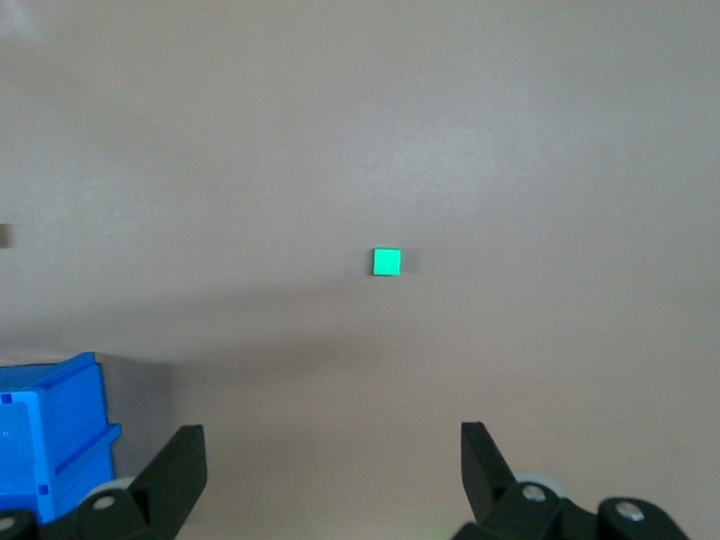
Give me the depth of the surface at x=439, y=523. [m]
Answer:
0.679 m or so.
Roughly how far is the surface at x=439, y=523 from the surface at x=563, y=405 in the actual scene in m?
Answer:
It's about 0.267 m.
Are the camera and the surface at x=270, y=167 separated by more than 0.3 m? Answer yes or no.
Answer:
yes
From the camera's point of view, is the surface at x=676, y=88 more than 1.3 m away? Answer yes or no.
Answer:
no
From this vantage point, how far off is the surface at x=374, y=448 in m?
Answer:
Close to 0.665 m.
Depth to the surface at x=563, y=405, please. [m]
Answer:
The surface at x=563, y=405 sits about 0.648 m away.
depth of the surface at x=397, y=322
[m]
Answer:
It's about 0.639 m away.
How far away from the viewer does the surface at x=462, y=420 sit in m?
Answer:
That's 0.655 m.
